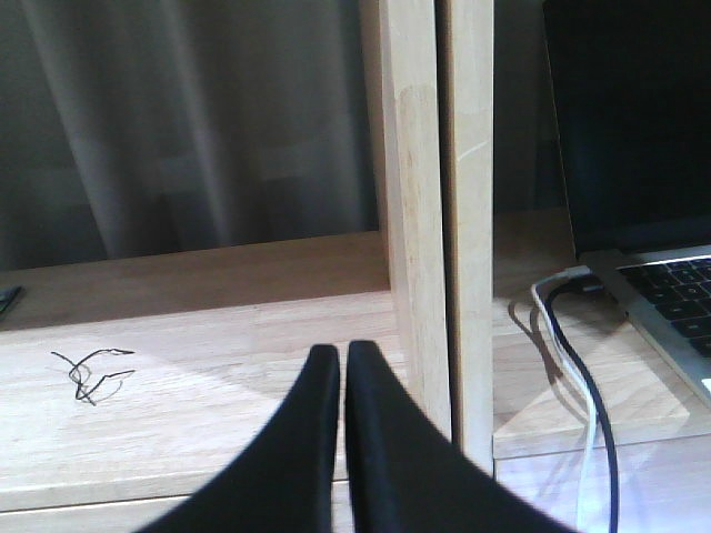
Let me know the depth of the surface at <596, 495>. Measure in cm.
33.6
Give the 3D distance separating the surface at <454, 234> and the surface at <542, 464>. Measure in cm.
16.3
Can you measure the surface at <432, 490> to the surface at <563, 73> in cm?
46.3
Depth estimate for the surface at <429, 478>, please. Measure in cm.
6.9
